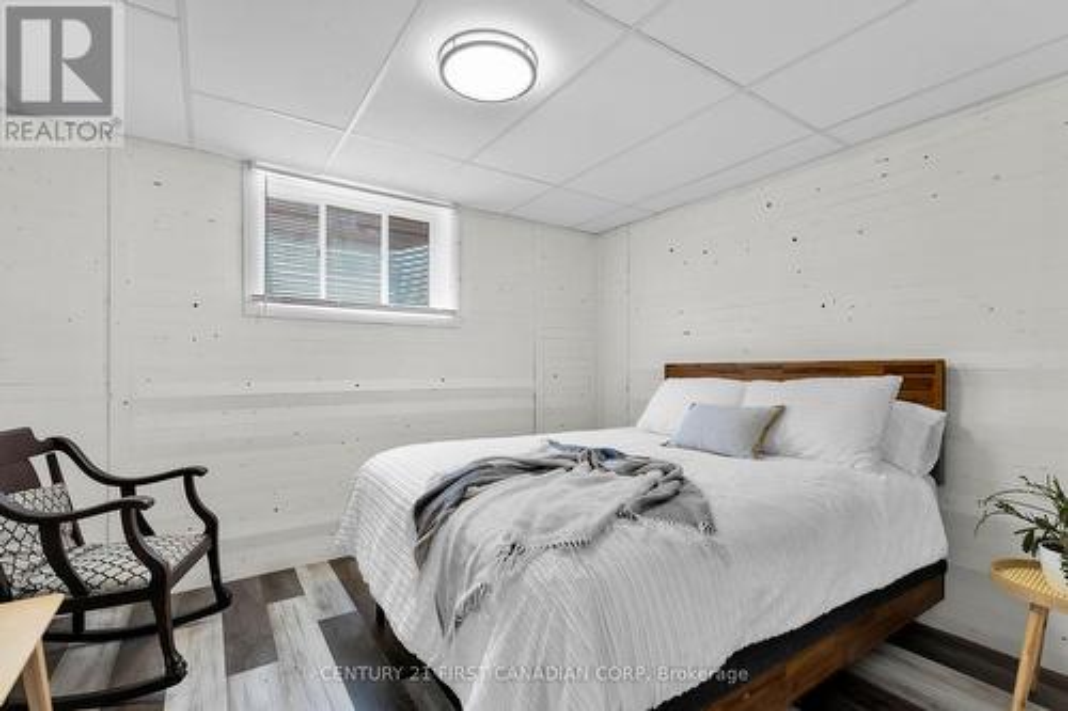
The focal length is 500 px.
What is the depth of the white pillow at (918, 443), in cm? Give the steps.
Edge pixels: (923, 405), (904, 471)
Real size ≈ 30.6 cm
Size in pixels = sqrt((923 - 904)^2 + (471 - 405)^2) = 69 px
Distance = focal length * real size / size in pixels = 500 * 30.6 / 69 = 221.7 cm
